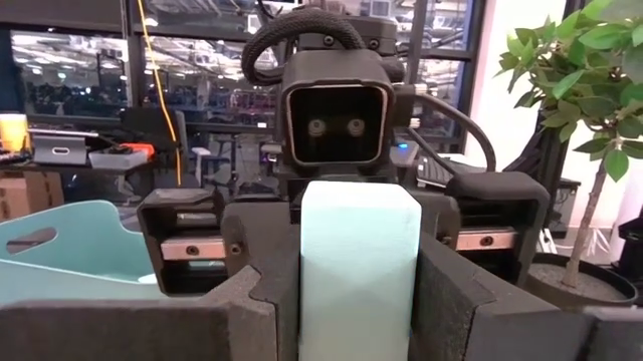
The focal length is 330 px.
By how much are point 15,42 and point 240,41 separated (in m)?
1.961

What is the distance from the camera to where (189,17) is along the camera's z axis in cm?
292.8

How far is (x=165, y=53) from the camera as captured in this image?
3.025 metres

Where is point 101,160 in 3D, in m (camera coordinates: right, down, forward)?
(-1.074, -0.110, 1.554)

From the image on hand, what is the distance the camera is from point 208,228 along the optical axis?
0.161m

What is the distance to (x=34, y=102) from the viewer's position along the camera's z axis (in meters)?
2.973

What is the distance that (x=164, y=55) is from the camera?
302.8 centimetres

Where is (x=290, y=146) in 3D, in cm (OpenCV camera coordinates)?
(-1.5, -1.6, 14.3)

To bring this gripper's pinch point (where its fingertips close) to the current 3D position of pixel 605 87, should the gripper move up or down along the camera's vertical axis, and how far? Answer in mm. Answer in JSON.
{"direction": "up", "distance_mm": 113}

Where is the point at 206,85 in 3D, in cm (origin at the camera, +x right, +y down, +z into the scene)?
(-113.9, -94.7, 312.4)

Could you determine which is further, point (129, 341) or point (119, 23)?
point (119, 23)

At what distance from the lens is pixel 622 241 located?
599mm

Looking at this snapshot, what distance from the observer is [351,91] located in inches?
5.32

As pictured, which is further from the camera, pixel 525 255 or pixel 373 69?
pixel 525 255

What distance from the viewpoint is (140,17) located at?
110.67 inches

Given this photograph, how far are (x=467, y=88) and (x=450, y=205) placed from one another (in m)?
3.464

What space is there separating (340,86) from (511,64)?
359mm

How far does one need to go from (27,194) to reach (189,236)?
342.2 cm

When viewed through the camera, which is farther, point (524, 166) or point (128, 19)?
point (128, 19)

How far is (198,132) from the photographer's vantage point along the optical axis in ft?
10.446

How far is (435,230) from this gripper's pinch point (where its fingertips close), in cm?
5.0

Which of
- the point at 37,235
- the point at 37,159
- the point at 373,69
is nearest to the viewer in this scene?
the point at 373,69

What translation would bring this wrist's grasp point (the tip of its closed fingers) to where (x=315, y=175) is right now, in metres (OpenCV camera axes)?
(-0.014, -0.023, 0.047)

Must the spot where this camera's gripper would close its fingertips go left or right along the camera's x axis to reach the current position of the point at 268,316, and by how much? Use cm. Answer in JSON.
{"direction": "left", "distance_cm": 2.0}

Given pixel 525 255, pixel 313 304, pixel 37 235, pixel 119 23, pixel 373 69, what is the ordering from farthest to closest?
pixel 119 23
pixel 37 235
pixel 525 255
pixel 373 69
pixel 313 304

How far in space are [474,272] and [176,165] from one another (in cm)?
228.7

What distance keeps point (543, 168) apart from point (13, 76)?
13.405ft
